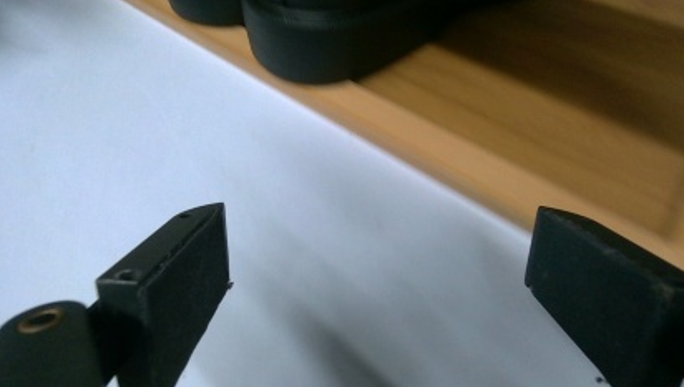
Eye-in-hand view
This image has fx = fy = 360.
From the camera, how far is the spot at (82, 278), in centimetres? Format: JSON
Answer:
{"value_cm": 14.8}
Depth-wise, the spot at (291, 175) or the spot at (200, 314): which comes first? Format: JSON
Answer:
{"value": "spot at (200, 314)"}
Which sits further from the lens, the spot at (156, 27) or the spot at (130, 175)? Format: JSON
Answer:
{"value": "spot at (156, 27)"}
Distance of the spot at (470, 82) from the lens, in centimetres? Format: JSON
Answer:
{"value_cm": 18.6}
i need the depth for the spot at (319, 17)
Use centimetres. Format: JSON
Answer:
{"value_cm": 16.3}
